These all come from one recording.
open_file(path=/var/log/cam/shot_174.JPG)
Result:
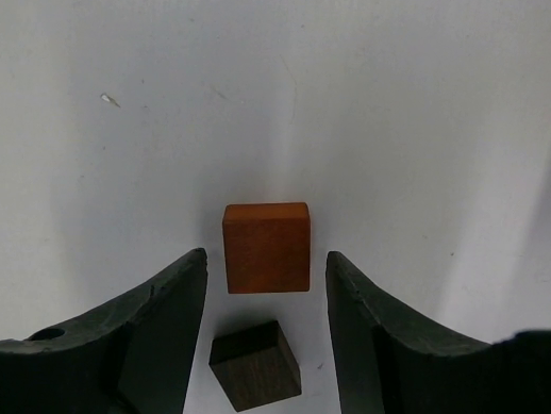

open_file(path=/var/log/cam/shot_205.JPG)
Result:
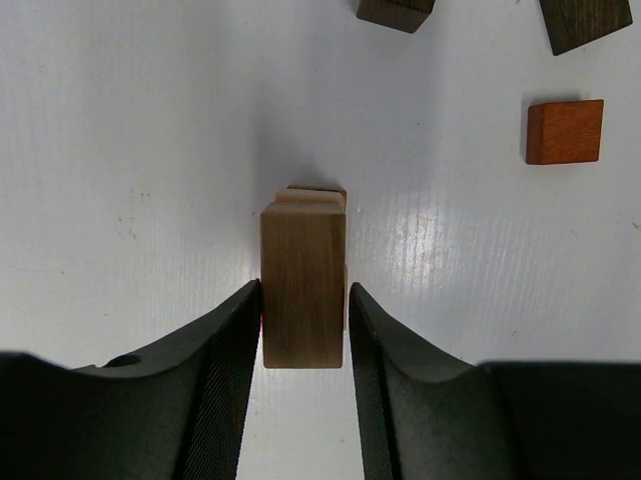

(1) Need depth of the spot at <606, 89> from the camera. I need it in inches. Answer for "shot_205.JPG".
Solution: 7.8 in
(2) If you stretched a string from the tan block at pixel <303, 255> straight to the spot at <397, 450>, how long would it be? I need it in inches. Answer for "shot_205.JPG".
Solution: 3.1 in
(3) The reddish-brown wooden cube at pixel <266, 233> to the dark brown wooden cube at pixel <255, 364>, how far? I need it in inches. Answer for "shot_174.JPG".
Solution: 2.3 in
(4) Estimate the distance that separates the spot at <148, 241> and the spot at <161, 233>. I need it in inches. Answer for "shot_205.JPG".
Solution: 0.3 in
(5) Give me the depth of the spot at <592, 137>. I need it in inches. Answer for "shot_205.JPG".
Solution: 7.4 in
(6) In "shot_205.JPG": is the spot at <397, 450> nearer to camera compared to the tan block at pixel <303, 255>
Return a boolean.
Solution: true
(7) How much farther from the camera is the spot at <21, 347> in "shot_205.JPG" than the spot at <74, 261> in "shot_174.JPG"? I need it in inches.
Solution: 2.4 in
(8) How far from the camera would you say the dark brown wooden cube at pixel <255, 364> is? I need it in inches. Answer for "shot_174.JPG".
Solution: 6.5 in
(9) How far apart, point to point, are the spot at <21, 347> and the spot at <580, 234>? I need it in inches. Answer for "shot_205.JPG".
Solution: 12.7 in
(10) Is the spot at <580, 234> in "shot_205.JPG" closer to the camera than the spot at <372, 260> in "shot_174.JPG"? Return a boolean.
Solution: false
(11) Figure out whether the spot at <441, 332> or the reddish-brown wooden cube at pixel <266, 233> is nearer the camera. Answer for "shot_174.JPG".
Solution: the spot at <441, 332>
